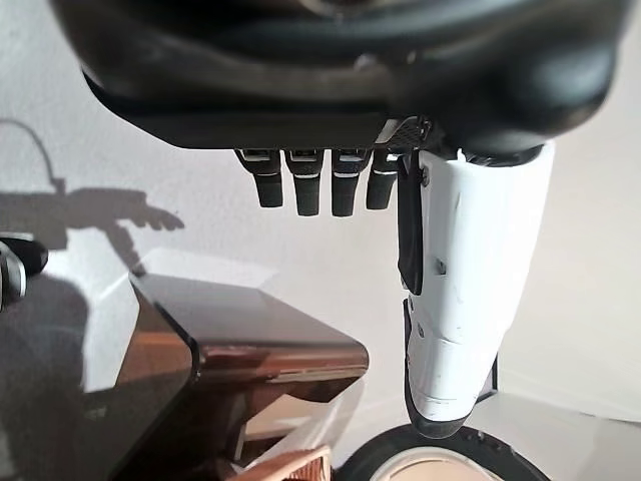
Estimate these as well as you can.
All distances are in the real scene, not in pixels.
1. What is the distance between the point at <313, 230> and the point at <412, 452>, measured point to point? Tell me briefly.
approx 0.527 m
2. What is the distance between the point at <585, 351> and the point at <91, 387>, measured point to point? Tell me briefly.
approx 1.667 m
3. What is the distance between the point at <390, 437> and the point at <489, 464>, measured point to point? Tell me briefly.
approx 0.165 m
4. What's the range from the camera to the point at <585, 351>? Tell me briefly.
Close to 1.333 m.
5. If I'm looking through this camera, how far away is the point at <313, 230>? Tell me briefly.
That's 0.869 m.
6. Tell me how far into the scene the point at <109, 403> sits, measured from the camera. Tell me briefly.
Roughly 0.563 m from the viewpoint.
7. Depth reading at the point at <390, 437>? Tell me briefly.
0.601 m or so.
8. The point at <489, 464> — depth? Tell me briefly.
I'd say 0.533 m.
